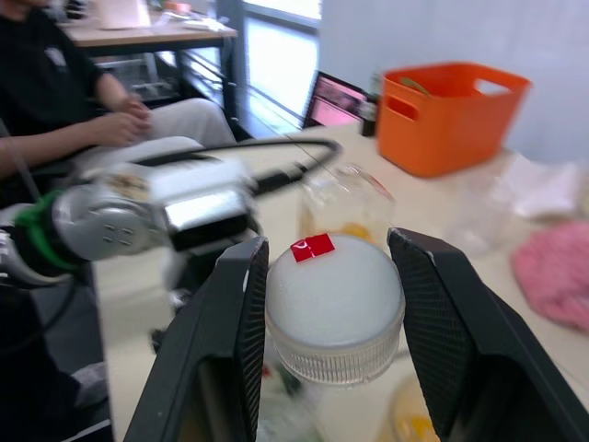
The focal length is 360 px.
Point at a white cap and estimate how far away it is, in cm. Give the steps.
Pixel: (334, 303)
Edges: (331, 383), (339, 235)
Size in pixels = sqrt((339 - 331)^2 + (383 - 235)^2) = 148 px
True size: about 3.9 cm
Distance = focal length * true size / size in pixels = 360 * 3.9 / 148 = 9.5 cm
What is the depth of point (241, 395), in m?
0.06
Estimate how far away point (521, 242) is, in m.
0.50
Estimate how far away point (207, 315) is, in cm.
6.5
